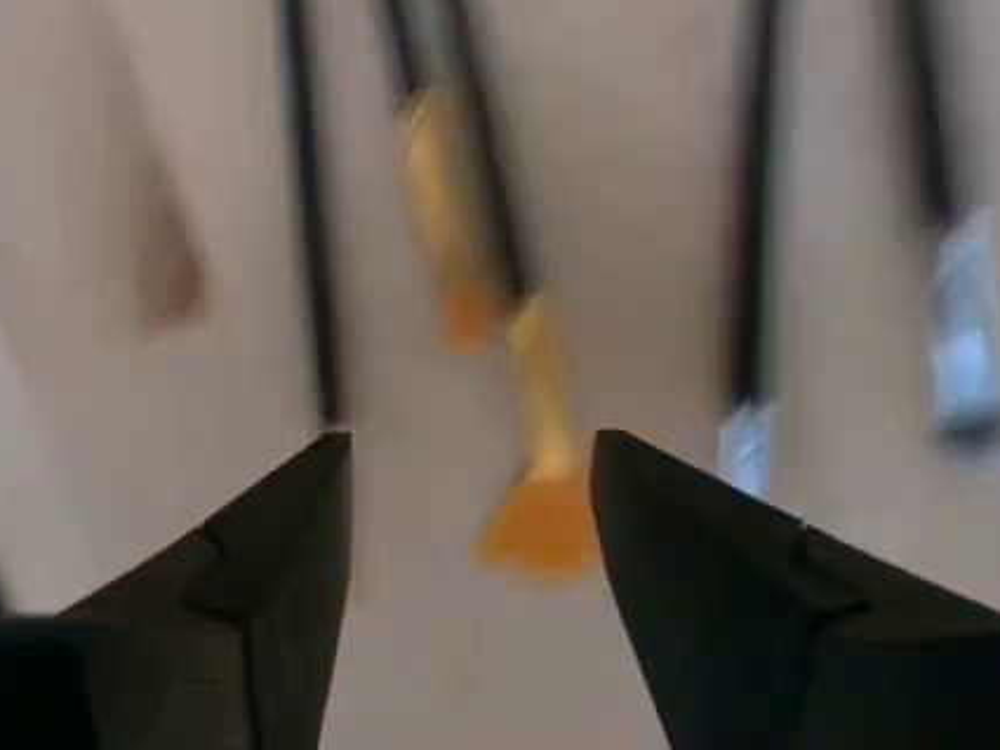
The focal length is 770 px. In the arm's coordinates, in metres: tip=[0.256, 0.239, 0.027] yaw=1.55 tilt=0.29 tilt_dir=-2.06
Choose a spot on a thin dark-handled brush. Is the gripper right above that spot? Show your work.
Thin dark-handled brush: at (970, 360)
Going straight down, the gripper lands at: (500, 396)
Error right in the picture ≈ 0.074 m
Error up in the picture ≈ 0.012 m
Picture right, in the arm's axes = (cos(yaw), sin(yaw)) = (cos(1.55), sin(1.55)) = (0.021, 1.000)
Picture up, in the arm's axes = (-sin(yaw), cos(yaw)) = (-1.000, 0.021)
Move = error right · picture right + error up · picture up = 0.074 · (0.021, 1.000) + 0.012 · (-1.000, 0.021) = (-0.010, 0.074) m
New position = tip + move = (0.256, 0.239) + (-0.010, 0.074) = (0.246, 0.313) m
Distance to move = √((-0.010)² + 0.074²) = 0.075 m
Lined up (within 0.02 m)? 0.075 ≥ 0.02, so no
